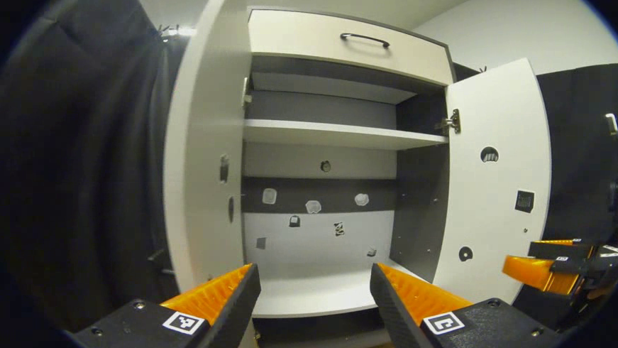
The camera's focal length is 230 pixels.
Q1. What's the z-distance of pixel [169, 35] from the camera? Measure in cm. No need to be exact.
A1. It's roughly 72cm from the lens.

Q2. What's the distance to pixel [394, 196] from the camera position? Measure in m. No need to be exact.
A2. Around 0.75m.

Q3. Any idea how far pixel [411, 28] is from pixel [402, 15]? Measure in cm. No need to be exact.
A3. Close to 23cm.

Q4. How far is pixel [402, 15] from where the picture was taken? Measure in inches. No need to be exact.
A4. I'd say 53in.

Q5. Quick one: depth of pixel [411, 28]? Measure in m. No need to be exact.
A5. It's about 1.52m away.

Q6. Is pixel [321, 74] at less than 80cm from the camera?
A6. Yep.

